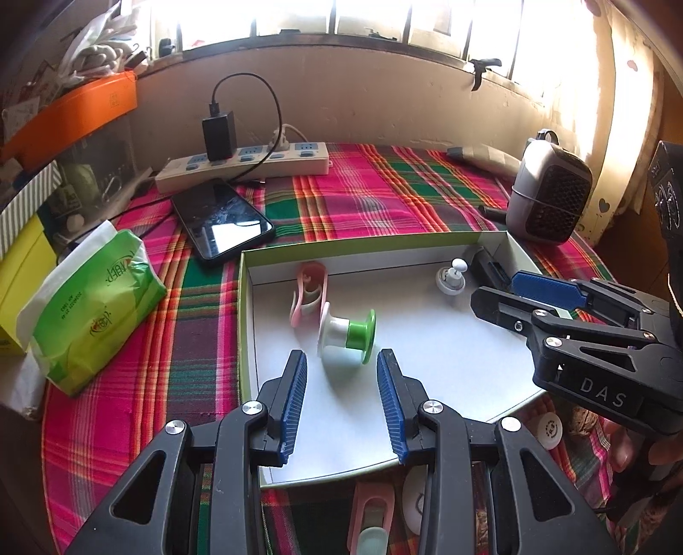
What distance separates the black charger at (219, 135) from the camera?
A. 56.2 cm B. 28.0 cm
B. 28.0 cm
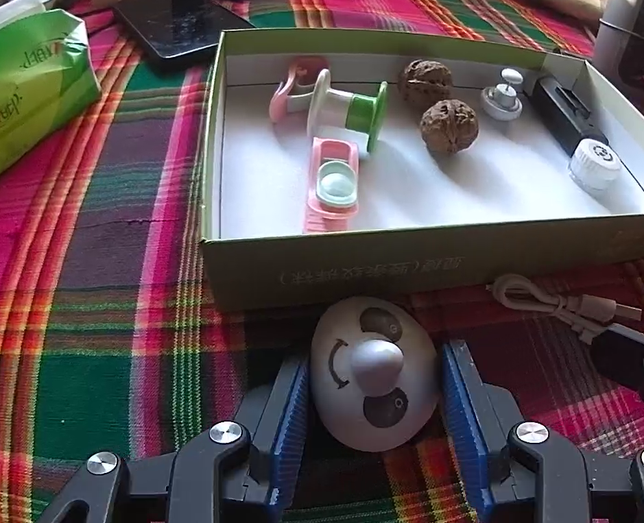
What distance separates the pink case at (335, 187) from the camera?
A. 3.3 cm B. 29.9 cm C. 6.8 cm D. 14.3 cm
D. 14.3 cm
